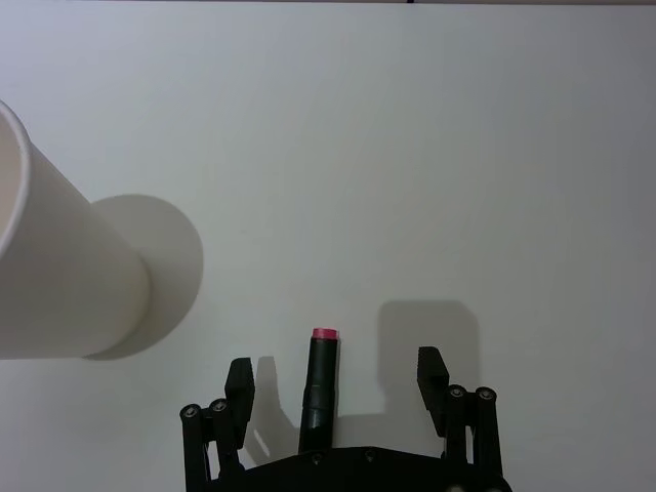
What distance separates the point at (548, 30) from the camera? Give it in inches. -> Approximately 11.5in.
The point at (449, 177) — depth? Give it in inches. -> Approximately 10.1in.
Please tell me the depth of the point at (211, 218) as seen from the camera. Give it in inches. -> Approximately 9.7in.
distance the point at (548, 30) and the point at (89, 161)
Give it in inches. -> Approximately 13.2in.
Relative to the camera, is the point at (240, 24) nearer than the point at (188, 279)? -> Nope.
